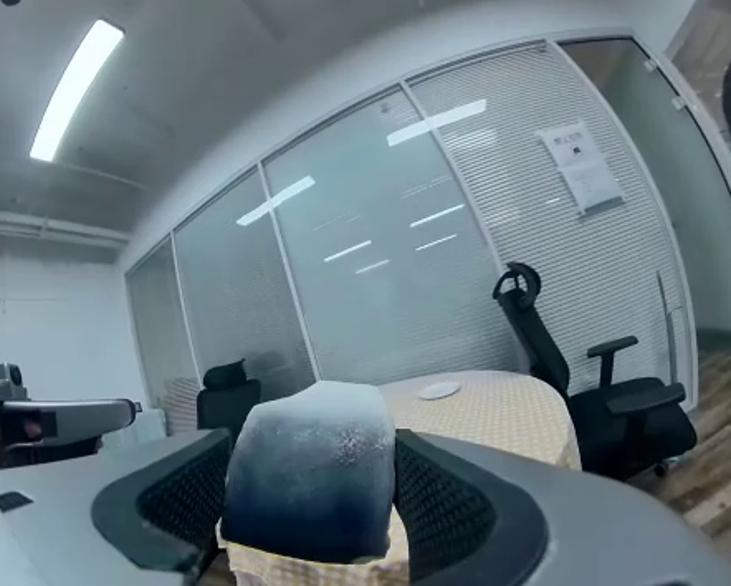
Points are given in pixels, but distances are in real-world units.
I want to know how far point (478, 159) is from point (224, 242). 1.70 meters.
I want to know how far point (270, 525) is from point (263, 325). 1.57 meters.
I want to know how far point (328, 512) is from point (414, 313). 1.24 meters.
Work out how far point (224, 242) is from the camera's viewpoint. 1.62 meters.
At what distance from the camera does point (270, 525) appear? 0.06 meters.
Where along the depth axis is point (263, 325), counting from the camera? 1.50 meters.
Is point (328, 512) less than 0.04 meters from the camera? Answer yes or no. No.
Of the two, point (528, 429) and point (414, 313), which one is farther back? Point (414, 313).
